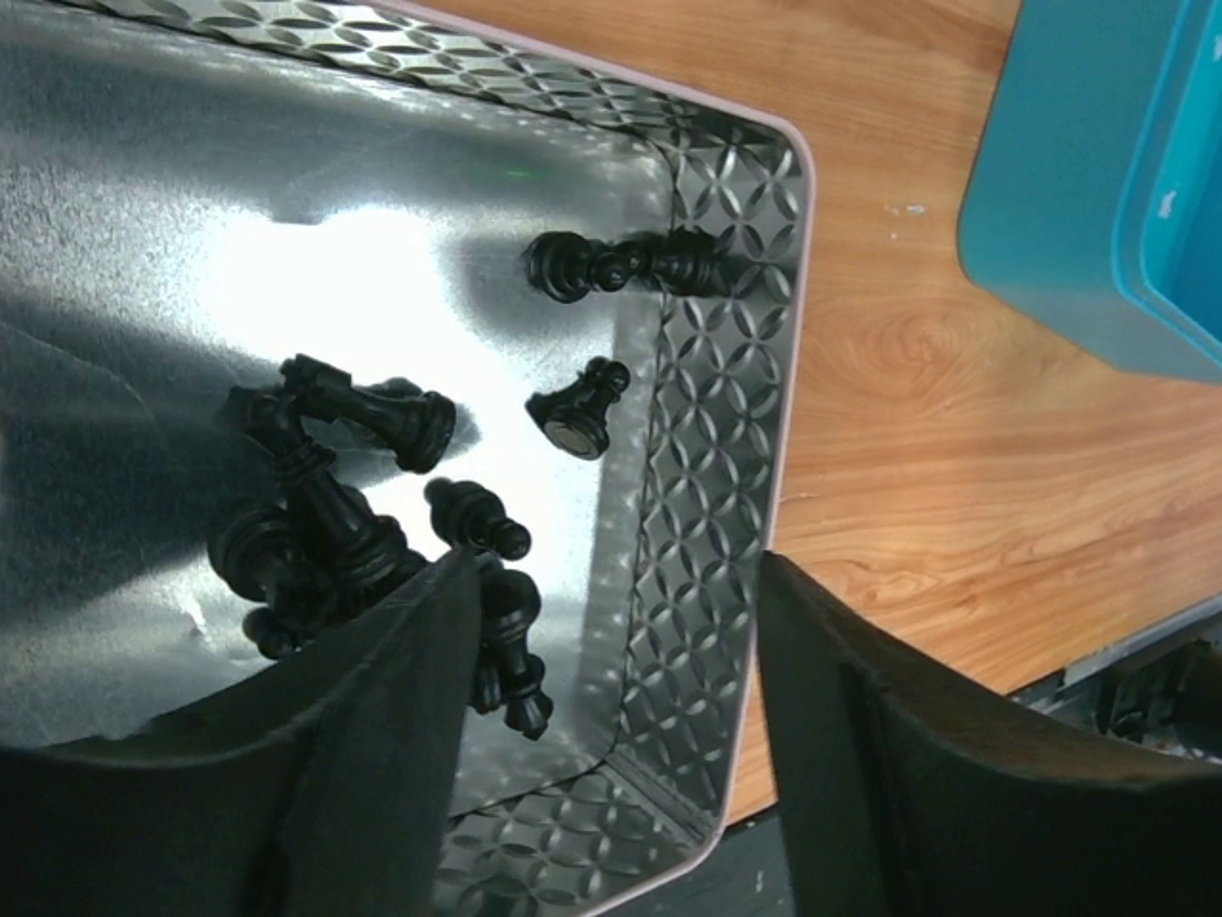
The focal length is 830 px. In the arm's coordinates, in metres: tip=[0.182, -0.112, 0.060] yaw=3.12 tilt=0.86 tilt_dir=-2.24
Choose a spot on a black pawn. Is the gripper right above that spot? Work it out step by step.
Black pawn: pixel (569, 411)
Going straight down, the gripper lands at: (493, 500)
Gap right in the image ≈ 0.021 m
Gap up in the image ≈ 0.018 m
Image right, in the arm's axes = (cos(yaw), sin(yaw)) = (cos(3.12), sin(3.12)) = (-1.000, 0.022)
Image up, in the arm's axes = (-sin(yaw), cos(yaw)) = (-0.022, -1.000)
Move = gap right × image right + gap up × image up = 0.021 × (-1.000, 0.022) + 0.018 × (-0.022, -1.000) = (-0.021, -0.018) m
New position = tip + move = (0.182, -0.112) + (-0.021, -0.018) = (0.161, -0.130) m
Length of the move = √((-0.021)² + (-0.018)²) = 0.028 m
Lined up (within 0.02 m)? 0.028 ≥ 0.02, so no
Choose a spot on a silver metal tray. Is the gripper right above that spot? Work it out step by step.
Silver metal tray: pixel (126, 209)
Going straight down, the gripper lands at: (493, 500)
Gap right in the image ≈ -0.065 m
Gap up in the image ≈ 0.061 m
Image right, in the arm's axes = (cos(yaw), sin(yaw)) = (cos(3.12), sin(3.12)) = (-1.000, 0.022)
Image up, in the arm's axes = (-sin(yaw), cos(yaw)) = (-0.022, -1.000)
Move = gap right × image right + gap up × image up = -0.065 × (-1.000, 0.022) + 0.061 × (-0.022, -1.000) = (0.064, -0.062) m
New position = tip + move = (0.182, -0.112) + (0.064, -0.062) = (0.246, -0.174) m
Length of the move = √(0.064² + (-0.062)²) = 0.089 m
Lined up (within 0.02 m)? 0.089 ≥ 0.02, so no
